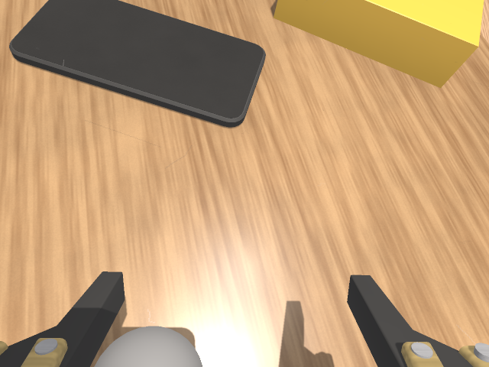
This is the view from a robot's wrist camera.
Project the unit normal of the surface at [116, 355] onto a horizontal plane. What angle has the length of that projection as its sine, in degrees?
44
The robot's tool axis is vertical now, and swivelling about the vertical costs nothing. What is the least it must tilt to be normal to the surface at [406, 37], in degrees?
90
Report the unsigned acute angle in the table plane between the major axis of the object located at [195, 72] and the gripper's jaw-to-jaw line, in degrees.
15
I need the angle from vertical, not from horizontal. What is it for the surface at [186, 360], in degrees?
39
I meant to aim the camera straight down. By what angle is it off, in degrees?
29
